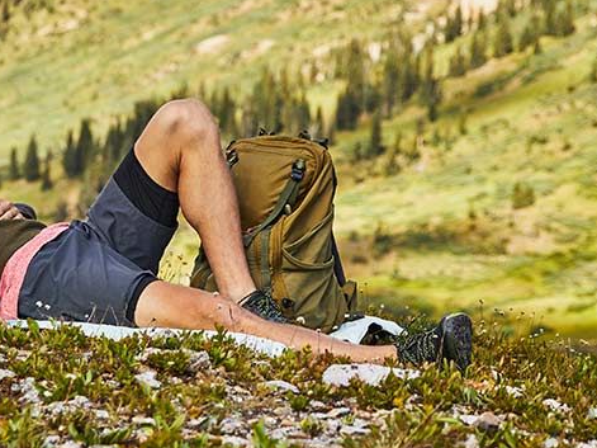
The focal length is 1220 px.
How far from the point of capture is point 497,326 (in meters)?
13.2

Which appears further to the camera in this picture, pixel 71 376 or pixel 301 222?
pixel 301 222

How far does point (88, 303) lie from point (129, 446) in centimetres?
283

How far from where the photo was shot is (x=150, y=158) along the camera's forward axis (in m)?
9.80

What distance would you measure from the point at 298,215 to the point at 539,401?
9.27 feet

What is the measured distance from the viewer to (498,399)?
8099mm

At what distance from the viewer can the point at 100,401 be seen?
772 cm

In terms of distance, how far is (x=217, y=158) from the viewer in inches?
380

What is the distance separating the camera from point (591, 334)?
77069mm

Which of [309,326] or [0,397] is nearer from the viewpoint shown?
[0,397]

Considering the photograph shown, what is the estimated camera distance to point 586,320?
80599 millimetres

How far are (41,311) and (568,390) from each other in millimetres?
4194

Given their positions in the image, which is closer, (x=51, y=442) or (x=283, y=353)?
(x=51, y=442)

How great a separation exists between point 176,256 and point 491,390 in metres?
8.85

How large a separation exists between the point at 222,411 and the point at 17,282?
322cm

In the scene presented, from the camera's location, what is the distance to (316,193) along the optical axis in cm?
1021

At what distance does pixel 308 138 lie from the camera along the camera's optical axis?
1049 centimetres

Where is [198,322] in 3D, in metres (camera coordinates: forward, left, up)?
(9.37, 0.78, -0.76)

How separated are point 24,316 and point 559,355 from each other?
4.69 metres

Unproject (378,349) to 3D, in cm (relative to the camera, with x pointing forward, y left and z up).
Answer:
(907, -58, -92)

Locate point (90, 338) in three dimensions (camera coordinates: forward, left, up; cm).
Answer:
(901, 155, -85)
